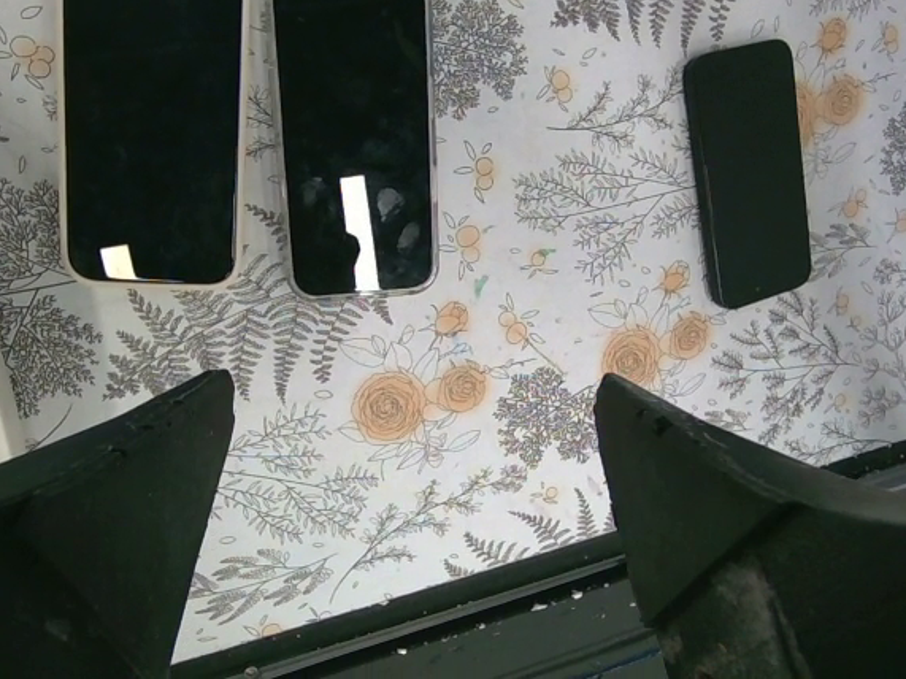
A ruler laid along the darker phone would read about 5.8 inches.
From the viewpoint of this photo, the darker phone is 14.0 inches away.
